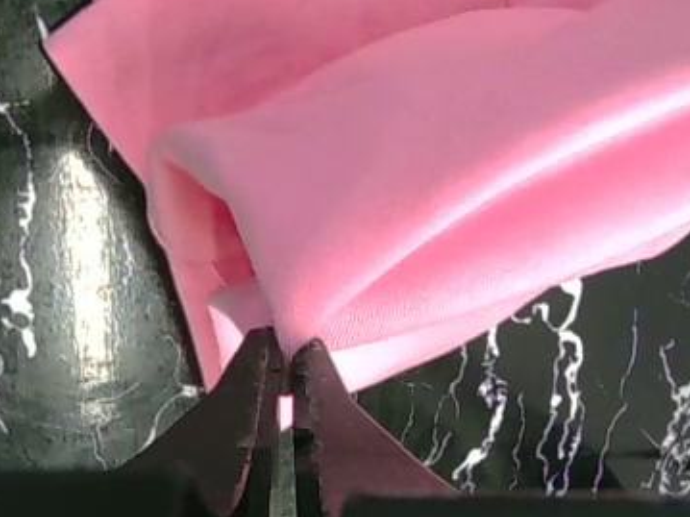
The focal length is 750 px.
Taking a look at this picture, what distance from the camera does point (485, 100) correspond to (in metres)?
0.182

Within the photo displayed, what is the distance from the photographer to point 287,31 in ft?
0.887

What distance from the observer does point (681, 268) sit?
0.433 meters

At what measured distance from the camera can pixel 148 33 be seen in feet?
0.823

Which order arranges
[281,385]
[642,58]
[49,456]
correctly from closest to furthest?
[281,385], [642,58], [49,456]

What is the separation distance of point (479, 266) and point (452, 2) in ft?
0.549

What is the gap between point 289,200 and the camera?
6.02 inches

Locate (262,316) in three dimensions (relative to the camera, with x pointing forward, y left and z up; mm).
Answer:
(143, 16, -11)

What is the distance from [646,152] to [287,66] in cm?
13.4

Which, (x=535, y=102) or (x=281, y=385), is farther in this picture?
(x=535, y=102)

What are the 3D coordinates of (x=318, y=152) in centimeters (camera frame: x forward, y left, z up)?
(16.9, 0.6, 2.4)

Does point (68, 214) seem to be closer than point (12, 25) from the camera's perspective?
No

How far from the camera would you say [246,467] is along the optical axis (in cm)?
8.0

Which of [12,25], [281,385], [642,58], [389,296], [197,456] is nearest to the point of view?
[197,456]

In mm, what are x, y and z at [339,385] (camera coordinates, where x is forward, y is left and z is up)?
(111, 1, -19)

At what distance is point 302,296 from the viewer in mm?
132

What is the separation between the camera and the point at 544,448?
1.398 feet

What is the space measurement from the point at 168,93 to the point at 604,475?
13.82 inches

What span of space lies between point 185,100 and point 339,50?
61 millimetres

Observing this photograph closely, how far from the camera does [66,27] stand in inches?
9.37

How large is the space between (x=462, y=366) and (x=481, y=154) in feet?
0.756

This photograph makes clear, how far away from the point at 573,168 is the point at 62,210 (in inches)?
6.84

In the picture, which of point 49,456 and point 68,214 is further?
point 49,456
